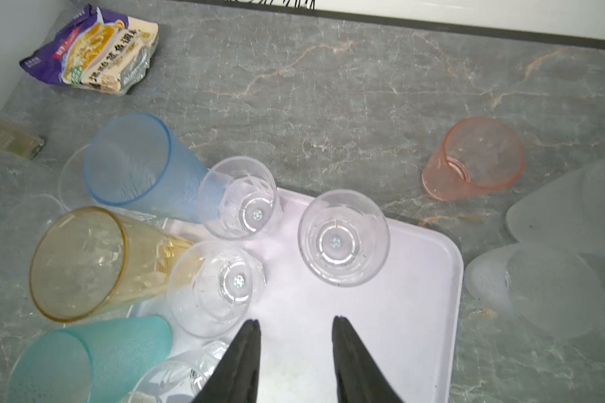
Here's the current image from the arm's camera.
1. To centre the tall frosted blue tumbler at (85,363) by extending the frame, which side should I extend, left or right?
left
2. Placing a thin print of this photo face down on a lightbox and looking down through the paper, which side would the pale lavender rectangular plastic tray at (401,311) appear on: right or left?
left
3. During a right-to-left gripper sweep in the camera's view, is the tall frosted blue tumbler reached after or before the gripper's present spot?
after
